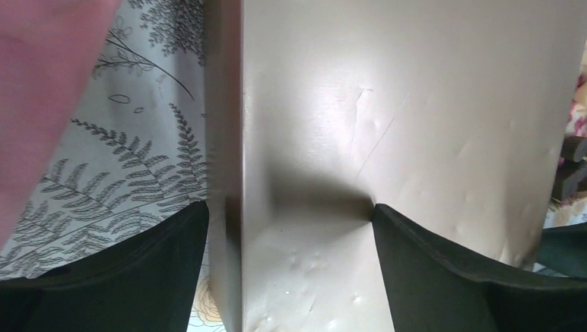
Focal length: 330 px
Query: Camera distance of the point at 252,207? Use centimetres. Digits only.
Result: 12.1
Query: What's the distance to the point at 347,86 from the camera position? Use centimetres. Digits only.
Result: 12.5
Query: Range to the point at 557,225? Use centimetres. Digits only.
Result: 38.0
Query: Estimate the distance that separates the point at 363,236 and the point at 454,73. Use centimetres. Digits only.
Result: 8.4
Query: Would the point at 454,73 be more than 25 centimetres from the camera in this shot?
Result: nope
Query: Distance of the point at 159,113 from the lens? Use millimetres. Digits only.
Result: 160
